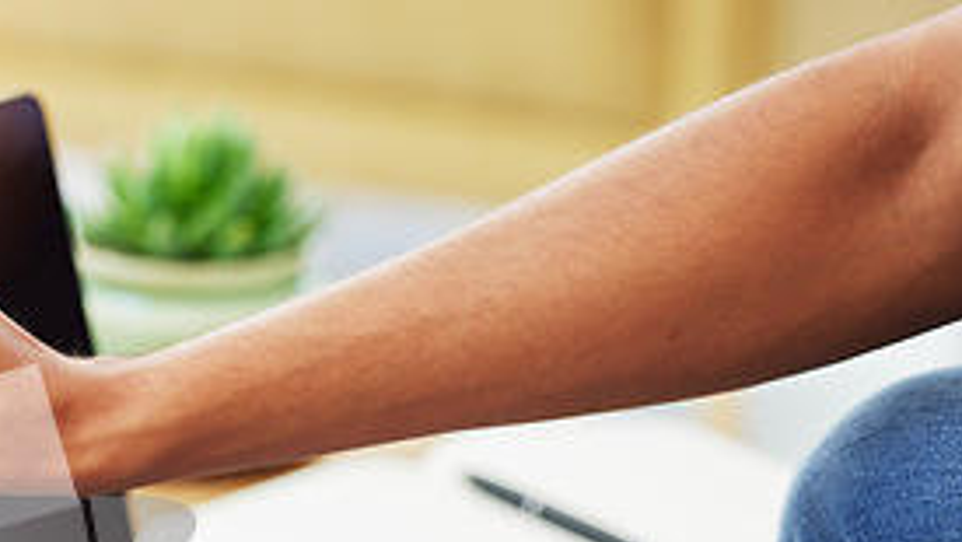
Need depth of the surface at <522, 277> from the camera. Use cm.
99.4 cm.
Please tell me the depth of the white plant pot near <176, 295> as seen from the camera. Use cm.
135.7 cm.
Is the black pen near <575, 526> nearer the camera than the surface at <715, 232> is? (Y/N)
N.
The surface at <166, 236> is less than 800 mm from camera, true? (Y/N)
N.
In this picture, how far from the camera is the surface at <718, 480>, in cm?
126.6 cm.
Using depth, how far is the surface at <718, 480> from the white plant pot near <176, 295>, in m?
0.244 m.
